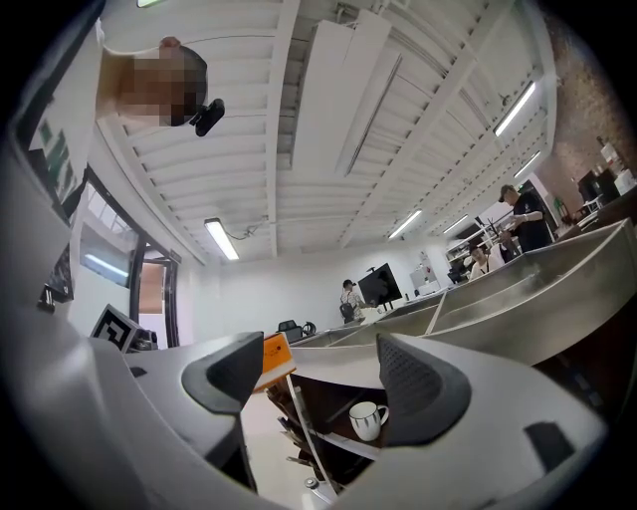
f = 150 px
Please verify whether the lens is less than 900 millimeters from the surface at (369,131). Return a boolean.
false
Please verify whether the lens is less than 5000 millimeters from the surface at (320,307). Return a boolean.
true
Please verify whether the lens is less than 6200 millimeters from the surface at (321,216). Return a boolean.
true
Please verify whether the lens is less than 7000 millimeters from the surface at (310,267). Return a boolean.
true
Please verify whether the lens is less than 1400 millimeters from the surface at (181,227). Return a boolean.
false
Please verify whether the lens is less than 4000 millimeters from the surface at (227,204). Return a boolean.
true
